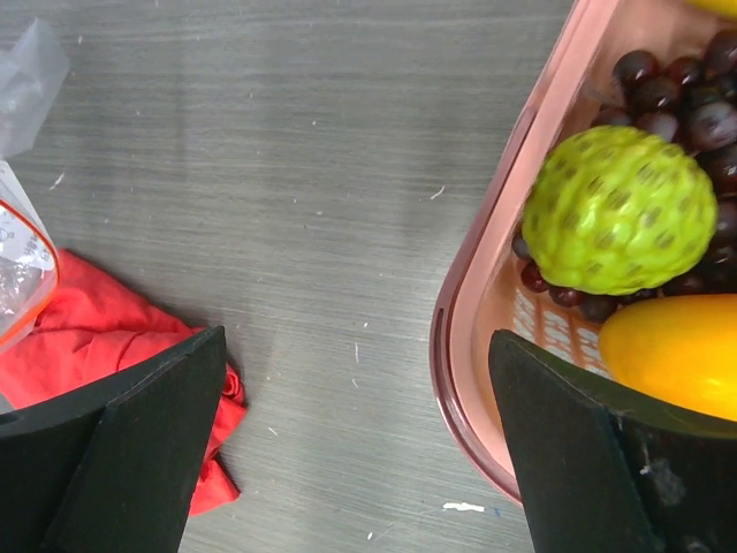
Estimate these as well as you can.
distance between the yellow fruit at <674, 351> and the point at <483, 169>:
15.8 centimeters
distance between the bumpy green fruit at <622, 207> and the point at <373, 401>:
24.6 centimeters
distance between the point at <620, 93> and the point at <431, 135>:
11.1 centimeters
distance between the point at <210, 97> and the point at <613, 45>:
27.2 centimeters
